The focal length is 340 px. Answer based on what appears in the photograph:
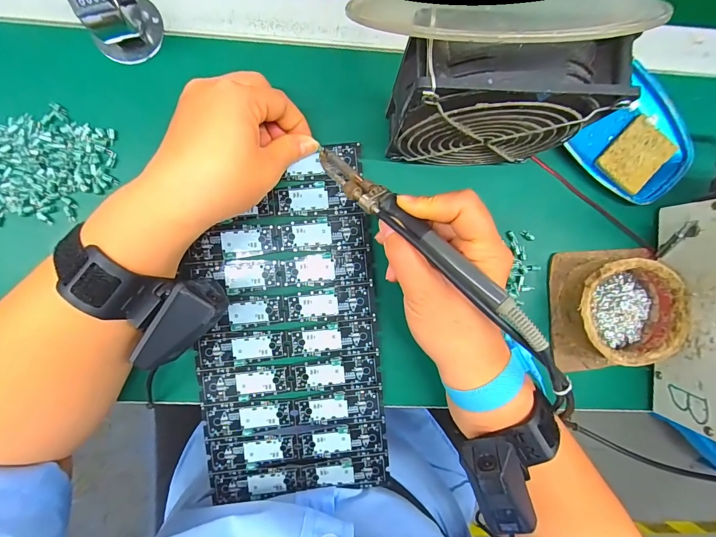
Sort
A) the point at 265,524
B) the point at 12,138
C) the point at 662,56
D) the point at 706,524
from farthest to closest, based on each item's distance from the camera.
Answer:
1. the point at 706,524
2. the point at 662,56
3. the point at 12,138
4. the point at 265,524

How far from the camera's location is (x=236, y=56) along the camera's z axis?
28.4 centimetres

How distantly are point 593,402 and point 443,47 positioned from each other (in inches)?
13.74

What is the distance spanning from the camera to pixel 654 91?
11.47 inches

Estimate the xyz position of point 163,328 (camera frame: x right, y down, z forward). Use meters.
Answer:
(-0.124, 0.038, 0.219)

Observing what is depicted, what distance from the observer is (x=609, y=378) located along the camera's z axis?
325 mm

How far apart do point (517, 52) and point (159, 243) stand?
22.5cm

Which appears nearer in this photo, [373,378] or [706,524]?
[373,378]

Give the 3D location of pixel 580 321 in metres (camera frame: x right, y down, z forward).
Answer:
(0.176, 0.042, 0.272)

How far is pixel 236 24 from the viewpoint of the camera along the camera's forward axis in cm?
28.0

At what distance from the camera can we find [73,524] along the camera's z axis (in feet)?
2.59

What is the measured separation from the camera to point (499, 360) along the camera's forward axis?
9.01 inches

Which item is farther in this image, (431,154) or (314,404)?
(314,404)

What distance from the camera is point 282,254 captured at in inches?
11.02

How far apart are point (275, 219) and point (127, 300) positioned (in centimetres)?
11.7

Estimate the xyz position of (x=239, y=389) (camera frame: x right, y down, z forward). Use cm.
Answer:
(-9.7, 9.9, 28.1)

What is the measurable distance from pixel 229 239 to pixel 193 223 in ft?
0.20

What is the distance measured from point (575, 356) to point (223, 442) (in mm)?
307

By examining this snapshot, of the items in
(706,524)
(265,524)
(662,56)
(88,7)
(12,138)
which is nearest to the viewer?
(265,524)

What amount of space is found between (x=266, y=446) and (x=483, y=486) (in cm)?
17.3

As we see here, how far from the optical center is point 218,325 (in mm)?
278

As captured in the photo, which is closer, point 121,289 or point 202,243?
point 121,289

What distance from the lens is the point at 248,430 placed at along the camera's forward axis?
0.28 m
